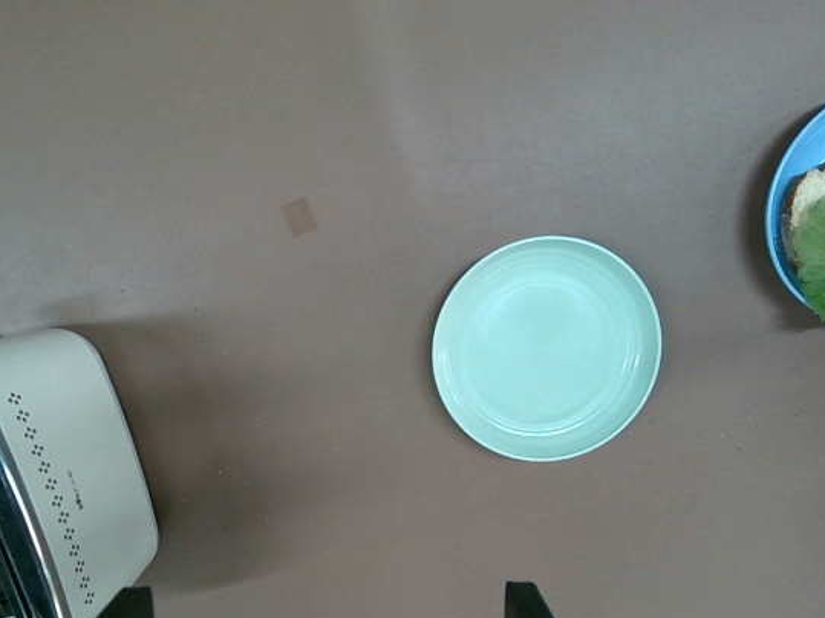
1. Horizontally speaking, is the toaster near (45,461) right of the tool tip?
No.
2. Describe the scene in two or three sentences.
An empty mint green plate sits on a plain brownish-grey surface, with a white toaster partly visible at the lower left. At the right edge, a blue dish holding bread and something green and leafy is cut off by the frame. Two dark gripper tips show at the bottom.
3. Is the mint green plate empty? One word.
Yes
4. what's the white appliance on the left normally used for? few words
Toasting bread
